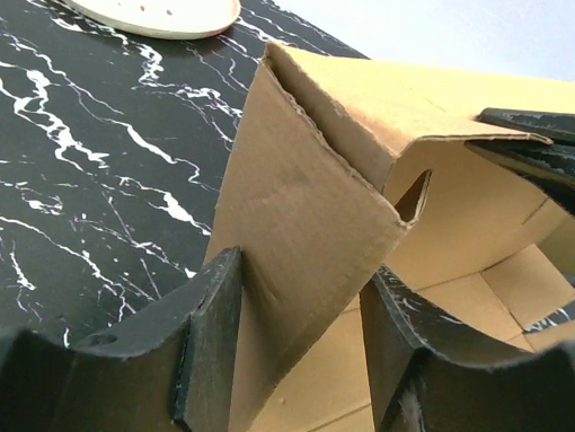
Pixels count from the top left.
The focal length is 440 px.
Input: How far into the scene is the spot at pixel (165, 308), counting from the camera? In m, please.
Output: Roughly 0.092 m
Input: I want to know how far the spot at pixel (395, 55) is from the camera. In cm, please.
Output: Roughly 61.1 cm
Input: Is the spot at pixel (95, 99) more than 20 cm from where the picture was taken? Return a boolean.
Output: True
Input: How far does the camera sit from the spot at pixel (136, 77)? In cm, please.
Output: Roughly 39.0 cm
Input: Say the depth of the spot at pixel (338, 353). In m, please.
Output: Roughly 0.268 m
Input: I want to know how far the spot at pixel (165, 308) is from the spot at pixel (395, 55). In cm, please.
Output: Roughly 60.1 cm
